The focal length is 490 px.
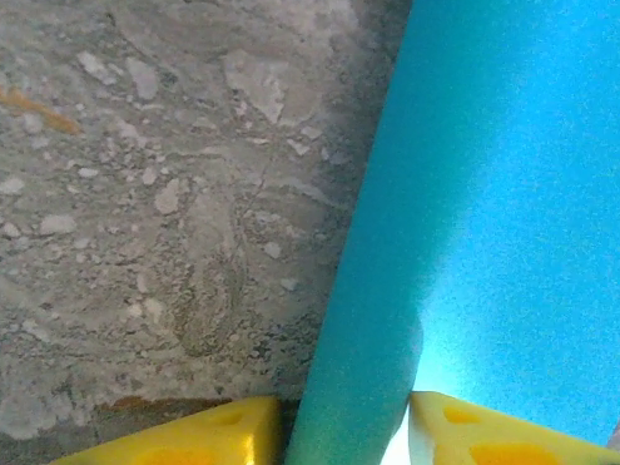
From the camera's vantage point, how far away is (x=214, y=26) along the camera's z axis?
0.224ft

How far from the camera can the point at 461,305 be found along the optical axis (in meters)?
0.09

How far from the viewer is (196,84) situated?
7.0 centimetres

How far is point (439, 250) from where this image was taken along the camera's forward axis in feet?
0.25

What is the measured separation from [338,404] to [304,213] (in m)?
0.03

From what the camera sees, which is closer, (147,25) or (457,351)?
(147,25)

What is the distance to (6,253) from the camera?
0.233 feet

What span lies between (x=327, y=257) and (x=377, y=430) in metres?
0.03

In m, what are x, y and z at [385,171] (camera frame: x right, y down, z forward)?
(0.011, -0.009, 0.074)

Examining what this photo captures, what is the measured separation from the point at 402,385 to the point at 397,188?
33 millimetres

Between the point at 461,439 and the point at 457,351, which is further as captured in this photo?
the point at 457,351

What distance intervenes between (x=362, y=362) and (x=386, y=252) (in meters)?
0.02

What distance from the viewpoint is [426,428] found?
75 mm

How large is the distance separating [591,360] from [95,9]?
11.6 centimetres

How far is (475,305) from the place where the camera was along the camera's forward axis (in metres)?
0.09

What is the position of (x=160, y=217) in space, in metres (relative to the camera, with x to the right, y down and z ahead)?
(-0.022, -0.002, 0.075)

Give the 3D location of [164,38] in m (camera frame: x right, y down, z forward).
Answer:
(-0.020, -0.026, 0.067)

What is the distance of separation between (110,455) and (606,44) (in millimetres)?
101

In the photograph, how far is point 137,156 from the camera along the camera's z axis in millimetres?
71

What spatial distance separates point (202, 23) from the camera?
0.222ft

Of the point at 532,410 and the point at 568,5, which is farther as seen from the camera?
the point at 532,410
